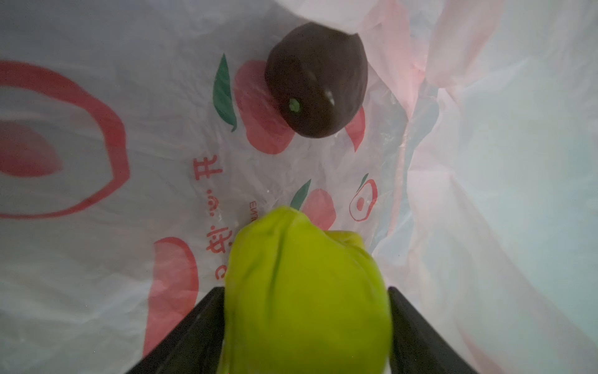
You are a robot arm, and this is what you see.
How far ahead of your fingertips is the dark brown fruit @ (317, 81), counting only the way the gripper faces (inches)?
About 2.6 in.

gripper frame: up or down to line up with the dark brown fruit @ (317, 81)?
Up.

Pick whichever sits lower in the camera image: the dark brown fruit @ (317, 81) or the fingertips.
The fingertips.

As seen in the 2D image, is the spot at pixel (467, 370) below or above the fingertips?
Below.

